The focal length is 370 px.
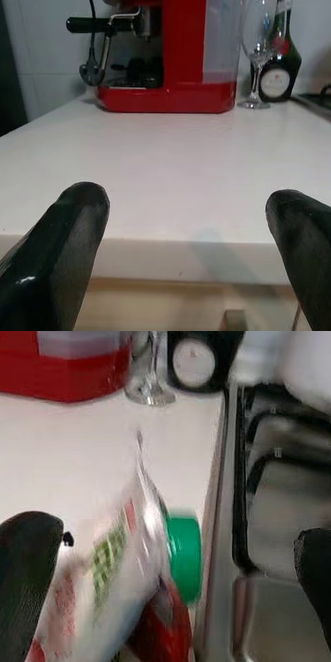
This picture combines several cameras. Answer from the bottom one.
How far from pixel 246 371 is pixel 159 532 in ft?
1.70

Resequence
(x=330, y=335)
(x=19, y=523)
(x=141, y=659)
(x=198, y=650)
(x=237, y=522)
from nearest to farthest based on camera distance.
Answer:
(x=19, y=523), (x=141, y=659), (x=198, y=650), (x=237, y=522), (x=330, y=335)

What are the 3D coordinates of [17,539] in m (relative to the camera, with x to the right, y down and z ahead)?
(-0.031, 0.009, 0.077)

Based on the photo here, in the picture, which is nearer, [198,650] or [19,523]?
[19,523]

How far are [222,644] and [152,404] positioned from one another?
0.33 m

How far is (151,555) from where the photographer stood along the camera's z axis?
0.317 ft

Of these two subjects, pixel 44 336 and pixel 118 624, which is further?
pixel 44 336

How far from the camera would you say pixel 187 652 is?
10.2cm

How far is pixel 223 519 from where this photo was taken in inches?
9.93

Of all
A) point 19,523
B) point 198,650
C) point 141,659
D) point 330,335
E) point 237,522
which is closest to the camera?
point 19,523

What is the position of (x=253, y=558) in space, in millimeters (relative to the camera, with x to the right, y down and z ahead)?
(51, 36, 219)

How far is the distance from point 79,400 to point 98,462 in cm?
13.9

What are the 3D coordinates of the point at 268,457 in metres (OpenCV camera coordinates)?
(0.078, -0.029, 0.285)

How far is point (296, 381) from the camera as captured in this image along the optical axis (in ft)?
1.23

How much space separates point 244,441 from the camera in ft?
1.18

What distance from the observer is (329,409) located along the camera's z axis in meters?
0.36

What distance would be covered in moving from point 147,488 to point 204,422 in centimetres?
32.8

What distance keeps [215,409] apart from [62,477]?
9.42 inches

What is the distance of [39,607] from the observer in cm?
8.8

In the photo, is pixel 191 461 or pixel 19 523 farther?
pixel 191 461

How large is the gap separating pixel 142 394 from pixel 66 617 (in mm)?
379

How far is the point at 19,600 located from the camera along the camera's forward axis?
0.07 m

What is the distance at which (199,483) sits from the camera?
0.31 m
